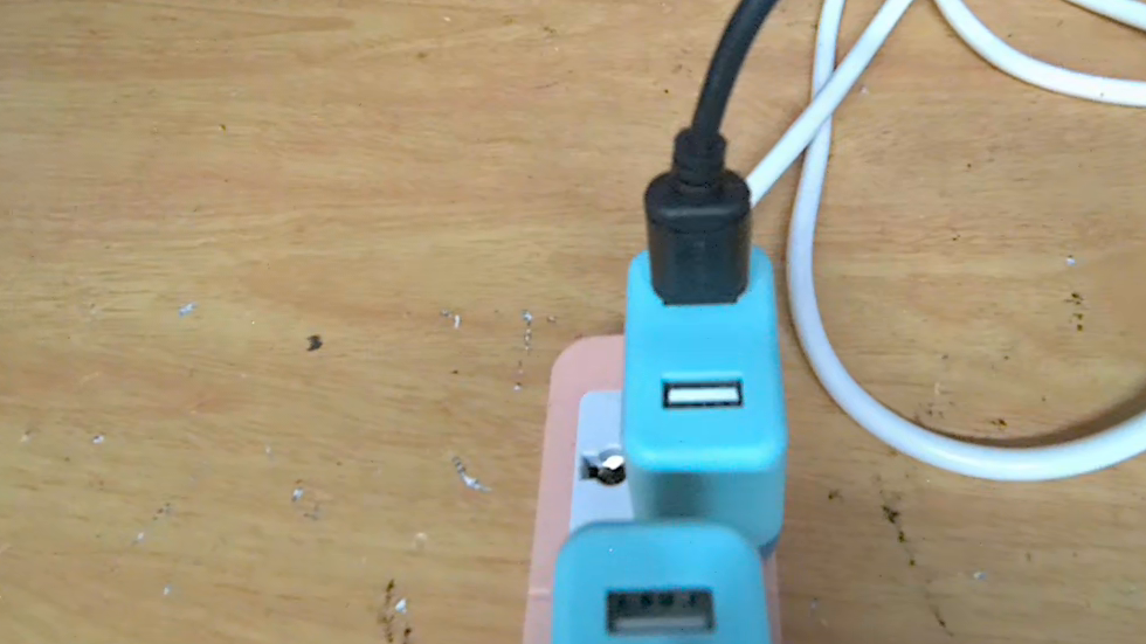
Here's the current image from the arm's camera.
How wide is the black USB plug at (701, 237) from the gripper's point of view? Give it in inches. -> Around 0.6 in
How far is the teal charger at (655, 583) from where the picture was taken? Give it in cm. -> Around 8.2 cm
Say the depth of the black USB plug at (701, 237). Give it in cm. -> Around 11.2 cm
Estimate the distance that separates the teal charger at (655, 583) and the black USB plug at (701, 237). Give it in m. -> Around 0.047 m
